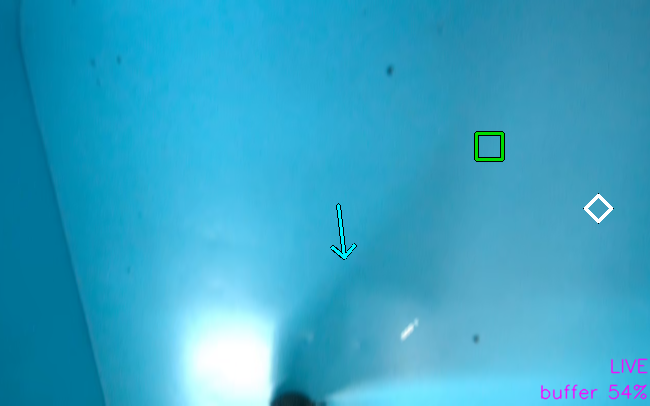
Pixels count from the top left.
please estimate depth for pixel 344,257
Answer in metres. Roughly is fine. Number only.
0.09
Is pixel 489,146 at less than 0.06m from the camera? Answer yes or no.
no
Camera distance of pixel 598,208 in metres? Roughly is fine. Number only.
0.08
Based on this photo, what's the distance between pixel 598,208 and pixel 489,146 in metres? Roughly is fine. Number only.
0.03
